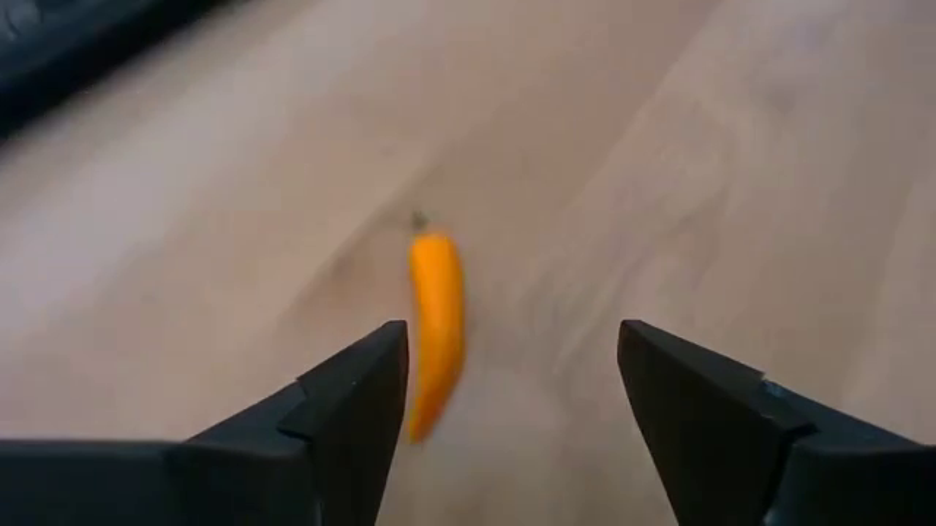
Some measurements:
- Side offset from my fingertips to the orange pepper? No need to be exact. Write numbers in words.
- two centimetres left
